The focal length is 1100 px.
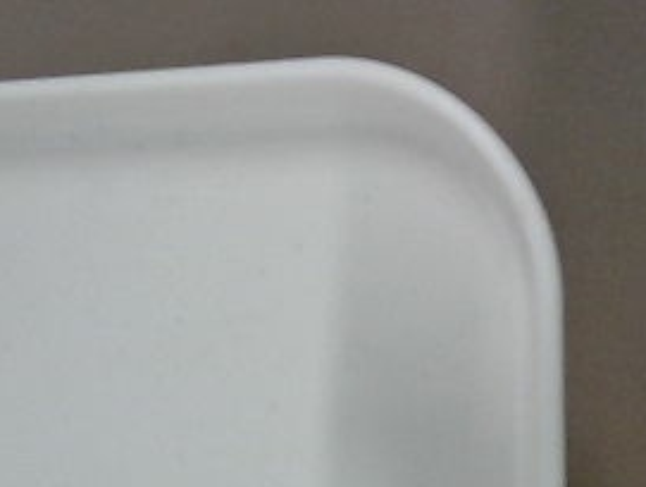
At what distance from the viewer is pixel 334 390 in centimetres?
22.5

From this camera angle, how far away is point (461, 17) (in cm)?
28.5

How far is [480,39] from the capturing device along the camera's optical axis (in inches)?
11.09

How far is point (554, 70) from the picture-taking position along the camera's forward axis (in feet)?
0.891

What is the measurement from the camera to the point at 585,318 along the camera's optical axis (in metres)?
0.264

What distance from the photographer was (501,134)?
0.277m

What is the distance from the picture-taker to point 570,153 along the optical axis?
0.880ft

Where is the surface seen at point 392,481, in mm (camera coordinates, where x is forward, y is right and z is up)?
(222, 14, -48)

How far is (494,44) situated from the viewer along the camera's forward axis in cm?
28.0

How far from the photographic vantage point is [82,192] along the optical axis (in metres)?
0.239
